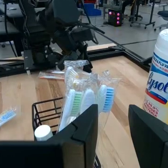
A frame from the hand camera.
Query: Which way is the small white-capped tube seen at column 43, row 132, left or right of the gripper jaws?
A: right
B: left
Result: B: left
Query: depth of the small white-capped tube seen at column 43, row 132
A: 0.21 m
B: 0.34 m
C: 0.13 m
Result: A: 0.21 m
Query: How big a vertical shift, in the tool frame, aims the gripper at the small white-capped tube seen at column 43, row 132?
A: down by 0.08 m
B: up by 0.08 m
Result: A: down by 0.08 m
